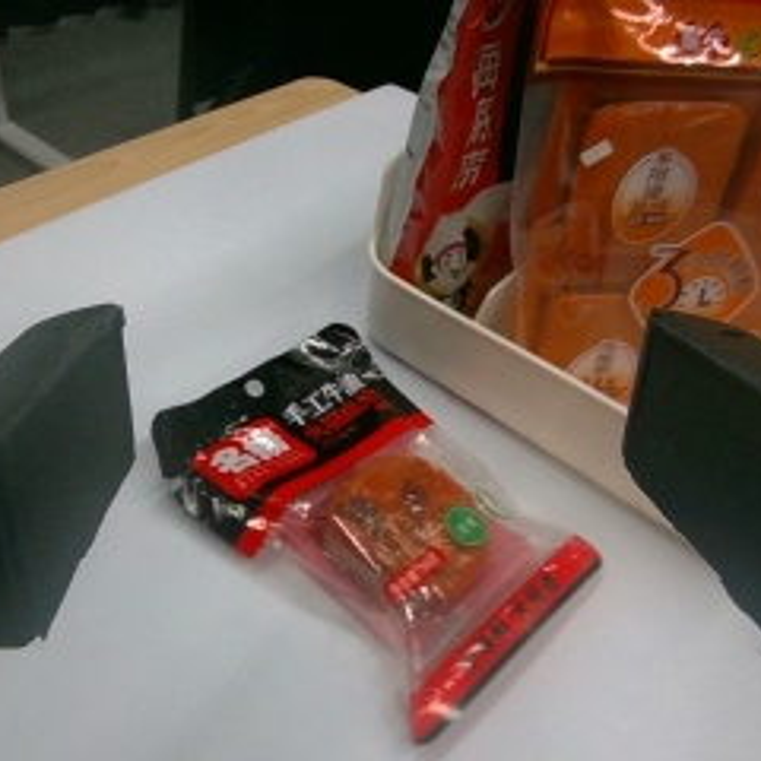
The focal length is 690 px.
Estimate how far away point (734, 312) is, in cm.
29.7
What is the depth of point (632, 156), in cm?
25.1
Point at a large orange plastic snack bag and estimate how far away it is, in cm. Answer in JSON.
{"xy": [730, 118], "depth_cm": 24.9}
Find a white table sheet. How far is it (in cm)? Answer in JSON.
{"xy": [204, 661], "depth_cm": 22.6}
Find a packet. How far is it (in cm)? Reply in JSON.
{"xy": [309, 467], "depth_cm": 26.8}
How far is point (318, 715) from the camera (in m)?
0.219
